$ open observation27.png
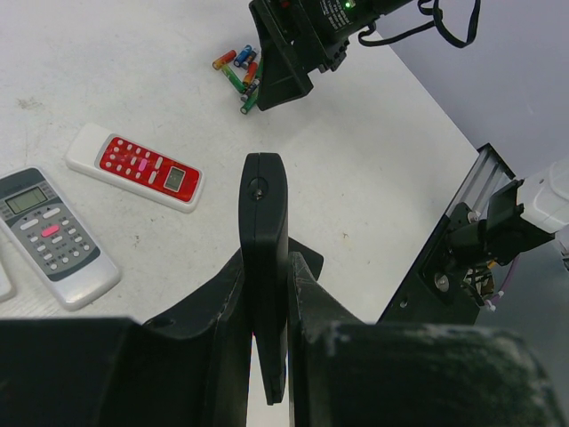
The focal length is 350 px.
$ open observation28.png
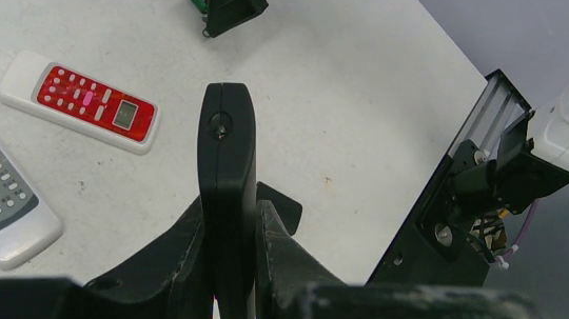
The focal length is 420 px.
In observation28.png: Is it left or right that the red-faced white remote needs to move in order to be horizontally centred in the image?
right
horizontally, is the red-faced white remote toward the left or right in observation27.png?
left
